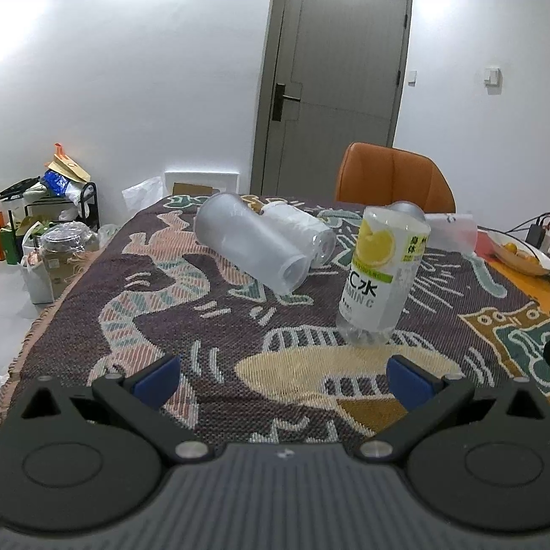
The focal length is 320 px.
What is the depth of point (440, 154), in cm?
134.7
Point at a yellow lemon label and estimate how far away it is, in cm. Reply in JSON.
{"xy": [380, 275], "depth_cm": 25.3}
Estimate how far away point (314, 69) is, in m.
1.513
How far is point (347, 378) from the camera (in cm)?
26.1
